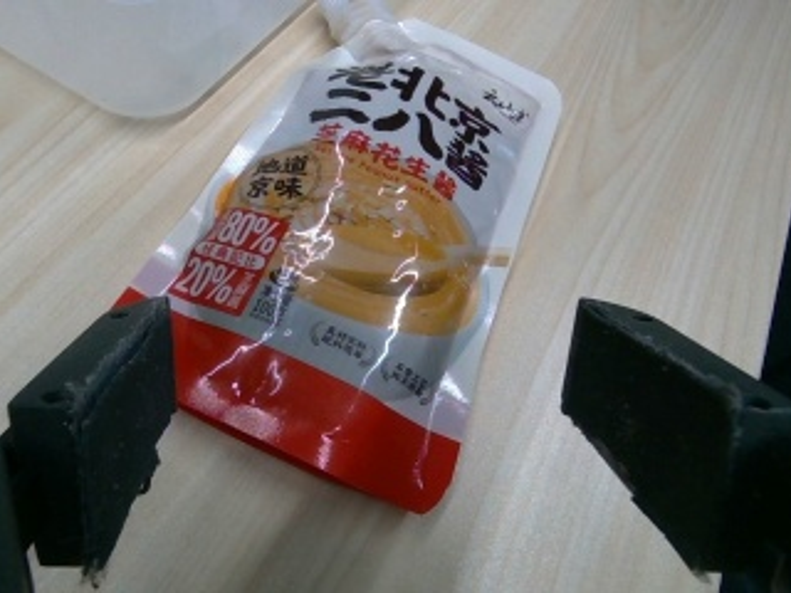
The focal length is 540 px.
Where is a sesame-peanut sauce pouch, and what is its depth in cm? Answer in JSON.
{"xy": [329, 268], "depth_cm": 13.8}
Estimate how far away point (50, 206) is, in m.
0.157
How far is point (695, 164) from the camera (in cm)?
19.9
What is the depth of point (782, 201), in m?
0.196
